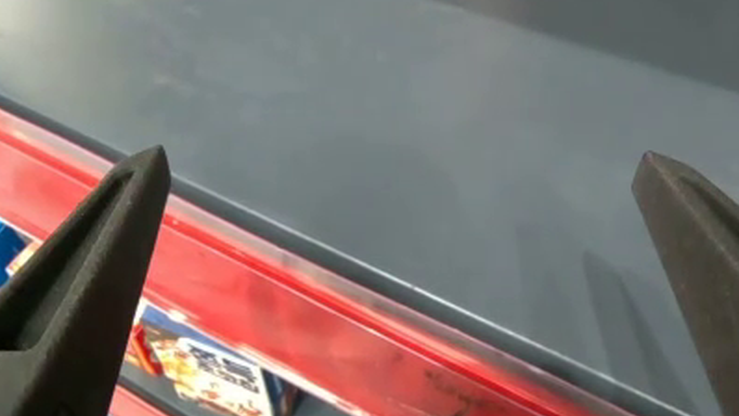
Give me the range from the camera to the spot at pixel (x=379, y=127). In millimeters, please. About 230 mm
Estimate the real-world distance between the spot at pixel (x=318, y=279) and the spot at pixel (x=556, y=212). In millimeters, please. About 83 mm
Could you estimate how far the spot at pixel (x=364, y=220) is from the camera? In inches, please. About 8.0 in
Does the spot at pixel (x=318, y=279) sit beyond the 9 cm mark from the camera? Yes
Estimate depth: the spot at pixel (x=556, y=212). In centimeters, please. About 20.6 cm
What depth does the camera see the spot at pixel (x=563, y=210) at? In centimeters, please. About 20.7 cm
